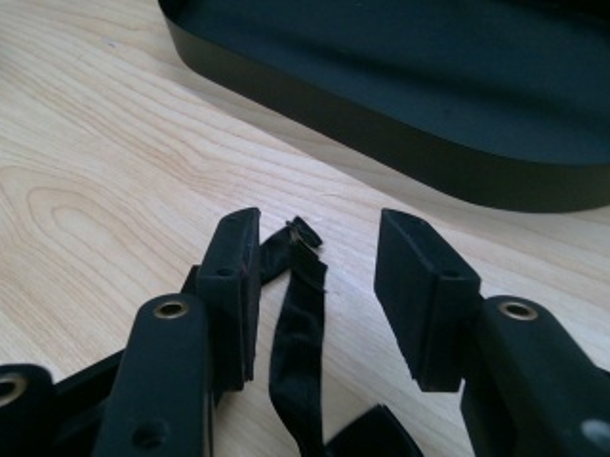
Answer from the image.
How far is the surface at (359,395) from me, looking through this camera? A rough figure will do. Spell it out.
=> One hundred thirty-eight millimetres.
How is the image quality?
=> The image is slightly soft and grainy, but the main shapes are clear.
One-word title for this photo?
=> Gripper
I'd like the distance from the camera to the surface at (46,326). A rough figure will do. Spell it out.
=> One hundred sixty millimetres.
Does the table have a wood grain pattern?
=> Yes, light wood grain.
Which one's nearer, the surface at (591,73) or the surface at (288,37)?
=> The surface at (591,73).
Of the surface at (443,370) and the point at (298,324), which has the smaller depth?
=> The surface at (443,370).
